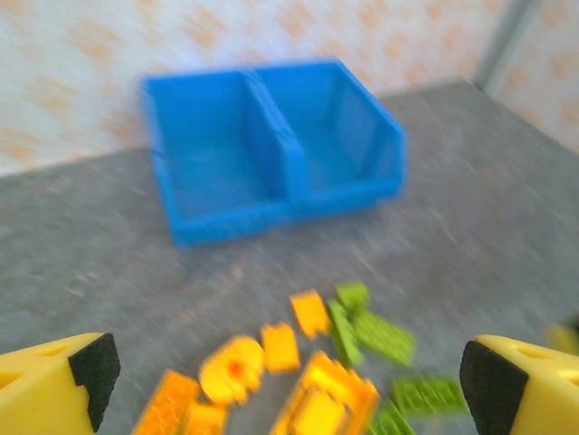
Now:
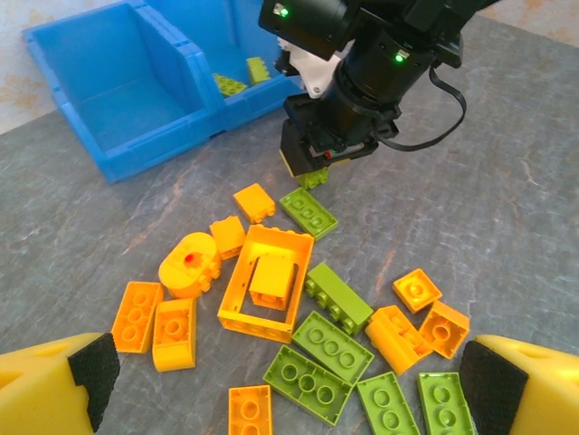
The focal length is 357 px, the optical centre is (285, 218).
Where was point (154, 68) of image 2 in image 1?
[245, 132]
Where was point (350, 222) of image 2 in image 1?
[402, 367]
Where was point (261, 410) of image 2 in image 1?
out of view
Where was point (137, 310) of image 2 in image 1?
[169, 406]
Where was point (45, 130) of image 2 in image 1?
[129, 165]
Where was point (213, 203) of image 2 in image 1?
[269, 298]
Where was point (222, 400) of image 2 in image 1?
out of view
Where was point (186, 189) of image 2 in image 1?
[246, 274]
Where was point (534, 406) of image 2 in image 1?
on the gripper
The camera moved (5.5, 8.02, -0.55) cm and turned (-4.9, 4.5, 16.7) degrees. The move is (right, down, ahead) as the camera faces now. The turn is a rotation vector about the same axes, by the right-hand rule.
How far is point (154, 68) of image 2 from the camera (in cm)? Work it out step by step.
Match in image 1: (245, 132)
Lens distortion: small
Without the rotation = (245, 132) rotated by (4.9, -4.5, -16.7) degrees = (187, 118)
Parallax in y = 118 − 68 = 50 px
Pixels from centre = 118 − 218 = -100 px
Depth = (focal length × move down − pixels from centre × move ahead) ÷ parallax = (357 × 8.02 − (-100) × (-0.55)) ÷ 50 = (2863.14 − 55) ÷ 50 = 2808.14 ÷ 50 = 56.2 cm
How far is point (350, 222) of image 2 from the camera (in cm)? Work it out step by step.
Match in image 1: (402, 367)
Lens distortion: small
Without the rotation = (402, 367) rotated by (4.9, -4.5, -16.7) degrees = (401, 296)
Parallax in y = 296 − 222 = 74 px
Pixels from centre = 296 − 218 = 78 px
Depth = (focal length × move down − pixels from centre × move ahead) ÷ parallax = (357 × 8.02 − 78 × (-0.55)) ÷ 74 = (2863.14 − (-42.9)) ÷ 74 = 2906.04 ÷ 74 = 39.3 cm
